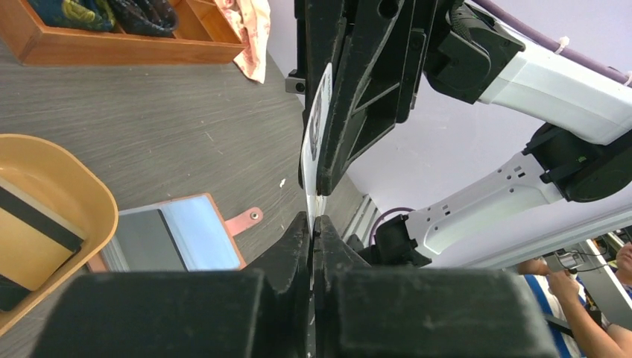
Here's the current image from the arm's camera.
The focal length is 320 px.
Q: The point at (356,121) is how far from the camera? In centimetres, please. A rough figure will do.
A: Approx. 15 centimetres
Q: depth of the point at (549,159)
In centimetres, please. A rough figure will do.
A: Approx. 38 centimetres
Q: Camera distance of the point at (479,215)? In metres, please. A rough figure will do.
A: Approx. 0.43 metres
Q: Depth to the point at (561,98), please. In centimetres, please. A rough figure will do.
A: Approx. 29 centimetres
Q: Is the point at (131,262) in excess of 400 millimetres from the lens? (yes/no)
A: No
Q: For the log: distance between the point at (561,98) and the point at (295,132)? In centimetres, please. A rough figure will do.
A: Approx. 48 centimetres
